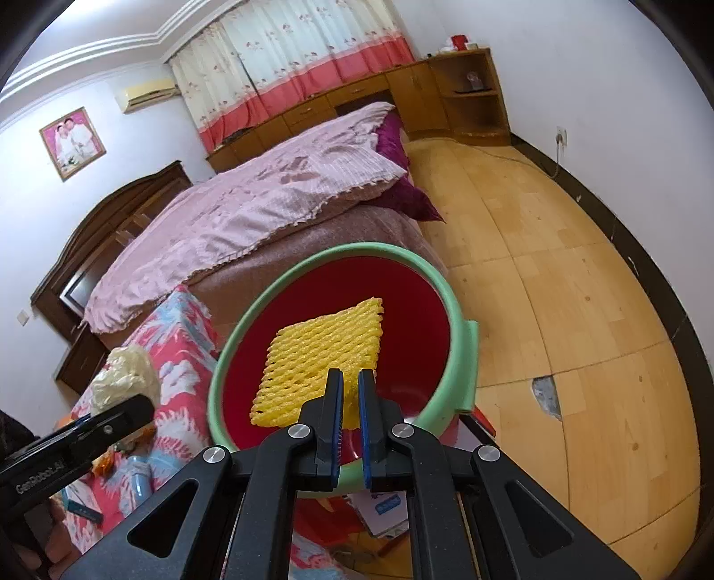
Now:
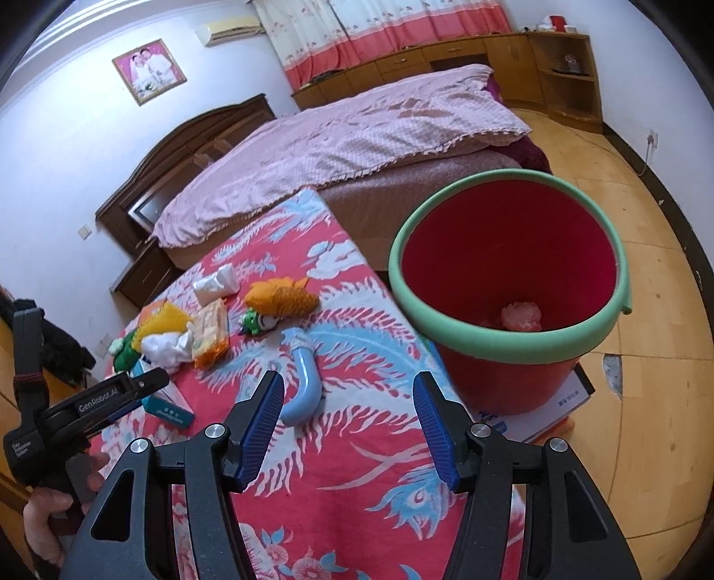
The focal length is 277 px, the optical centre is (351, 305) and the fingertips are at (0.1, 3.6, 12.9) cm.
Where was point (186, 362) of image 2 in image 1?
[92, 470]
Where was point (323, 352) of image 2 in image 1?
[156, 475]
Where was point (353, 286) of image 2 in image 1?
[174, 416]
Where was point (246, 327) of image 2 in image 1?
[119, 446]
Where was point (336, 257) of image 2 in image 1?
[171, 381]
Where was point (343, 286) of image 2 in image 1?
[169, 414]
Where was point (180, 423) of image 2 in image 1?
[93, 520]
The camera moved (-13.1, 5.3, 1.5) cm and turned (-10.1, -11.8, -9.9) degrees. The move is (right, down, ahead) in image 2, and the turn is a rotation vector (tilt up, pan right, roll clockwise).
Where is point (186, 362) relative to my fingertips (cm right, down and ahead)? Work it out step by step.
Same point in image 1: (92, 470)
Lens distortion: too large to triangulate
Estimated depth: about 25.8 cm
Right of the camera: about -17.9 cm
Down from the camera: about 6.1 cm
Offset = (right, down, depth) - fingertips = (-17.9, 6.1, 25.8) - (0.1, 3.6, 12.9) = (-18.0, 2.5, 12.9) cm
Between the fingers? no
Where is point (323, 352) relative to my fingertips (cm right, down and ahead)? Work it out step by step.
Same point in image 1: (156, 475)
Lens distortion: too large to triangulate
Estimated depth: about 20.1 cm
Right of the camera = (x - centre x) * depth / focal length = (323 - 351) * 20.1 / 277 = -2.0 cm
Down from the camera = (y - centre y) * depth / focal length = (352 - 305) * 20.1 / 277 = 3.4 cm
Offset = (right, down, depth) - fingertips = (-2.0, 3.4, 20.1) - (0.1, 3.6, 12.9) = (-2.1, -0.2, 7.2) cm
Between the fingers? no
